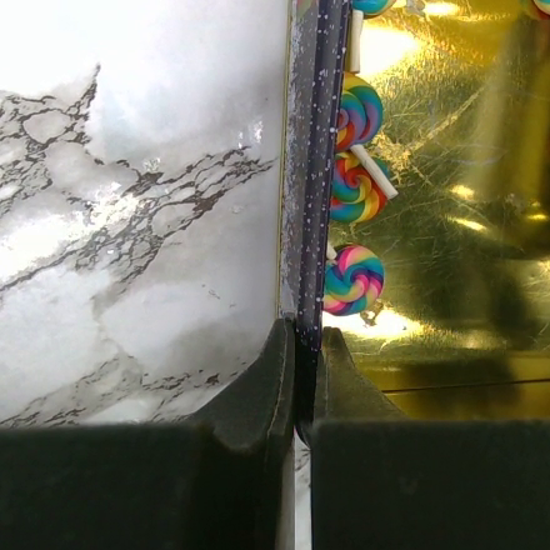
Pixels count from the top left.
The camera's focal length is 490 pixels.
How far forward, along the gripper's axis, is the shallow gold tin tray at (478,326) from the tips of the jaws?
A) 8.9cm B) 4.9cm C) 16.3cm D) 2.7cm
D

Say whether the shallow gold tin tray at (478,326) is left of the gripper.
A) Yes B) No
B

